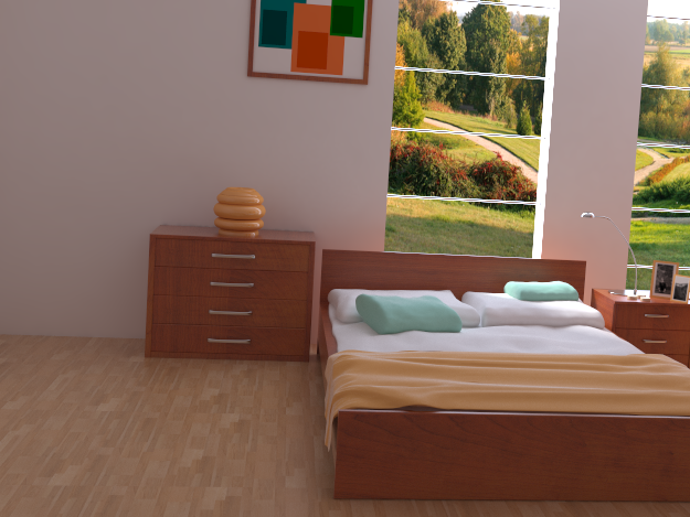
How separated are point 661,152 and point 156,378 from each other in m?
4.46

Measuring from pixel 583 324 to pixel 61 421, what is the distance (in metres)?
2.38

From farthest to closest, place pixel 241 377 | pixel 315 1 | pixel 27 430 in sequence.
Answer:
pixel 315 1, pixel 241 377, pixel 27 430

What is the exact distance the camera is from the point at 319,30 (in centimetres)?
522

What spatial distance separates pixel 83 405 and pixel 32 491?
94 centimetres

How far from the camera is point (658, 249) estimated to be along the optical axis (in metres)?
7.42

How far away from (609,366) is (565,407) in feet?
1.77

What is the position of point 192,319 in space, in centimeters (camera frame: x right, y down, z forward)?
(-76, 30, 500)

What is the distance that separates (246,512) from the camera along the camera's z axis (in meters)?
3.15

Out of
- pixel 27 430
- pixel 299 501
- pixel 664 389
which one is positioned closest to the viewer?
pixel 299 501

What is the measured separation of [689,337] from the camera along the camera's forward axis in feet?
16.0

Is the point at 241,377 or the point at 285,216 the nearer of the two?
the point at 241,377

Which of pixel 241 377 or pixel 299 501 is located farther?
pixel 241 377

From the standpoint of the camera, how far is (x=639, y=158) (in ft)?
24.1

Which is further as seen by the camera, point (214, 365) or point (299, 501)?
point (214, 365)

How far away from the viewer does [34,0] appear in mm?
5125

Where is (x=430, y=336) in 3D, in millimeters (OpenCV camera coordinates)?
(371, 341, 4275)

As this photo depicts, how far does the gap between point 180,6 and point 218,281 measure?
1.47 metres

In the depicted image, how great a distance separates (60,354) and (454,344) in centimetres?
204

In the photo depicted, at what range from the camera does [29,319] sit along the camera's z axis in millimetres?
5361

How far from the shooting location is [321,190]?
535 cm

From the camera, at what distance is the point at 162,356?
5.01 meters

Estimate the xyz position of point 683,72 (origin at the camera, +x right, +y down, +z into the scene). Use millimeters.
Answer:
(2577, -1416, 7208)
